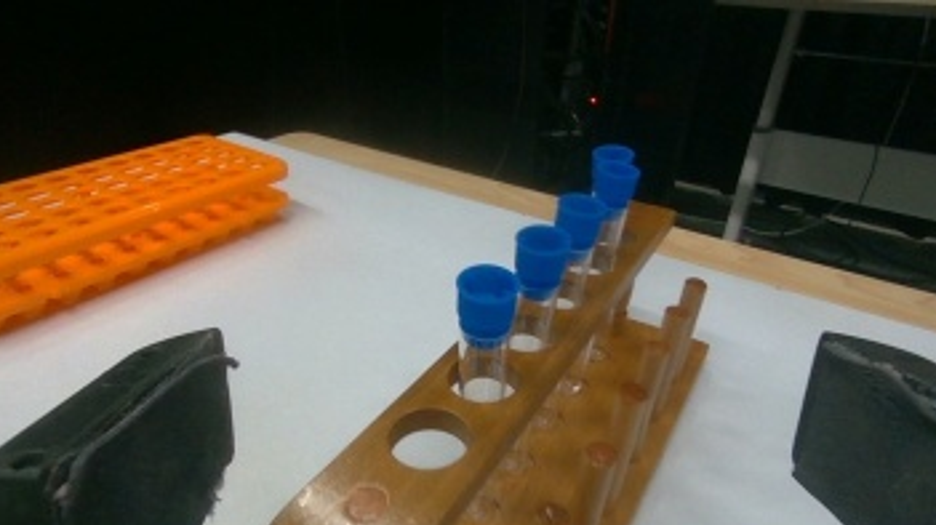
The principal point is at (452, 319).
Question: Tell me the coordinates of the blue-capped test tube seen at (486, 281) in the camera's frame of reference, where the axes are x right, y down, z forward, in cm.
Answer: (0.9, -1.0, 15.8)

